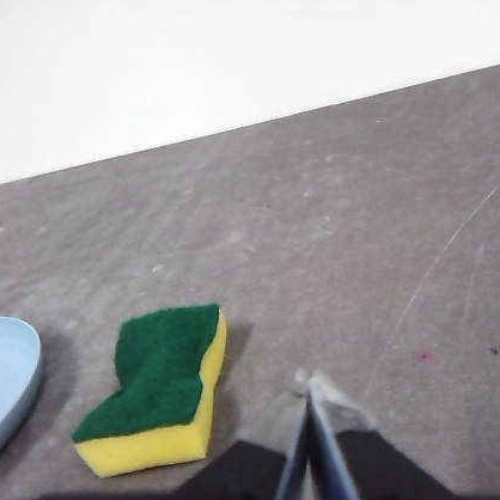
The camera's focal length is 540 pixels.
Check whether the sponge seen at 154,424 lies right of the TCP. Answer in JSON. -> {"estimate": false}
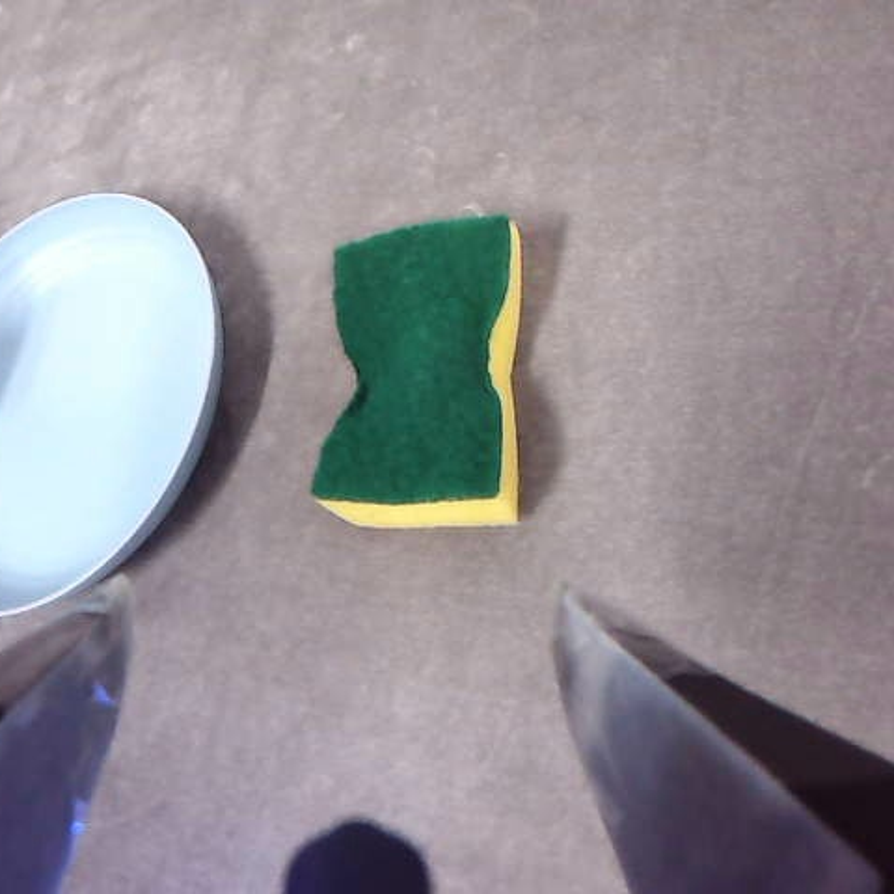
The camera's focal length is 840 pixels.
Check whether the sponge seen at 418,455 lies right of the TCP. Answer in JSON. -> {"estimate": true}
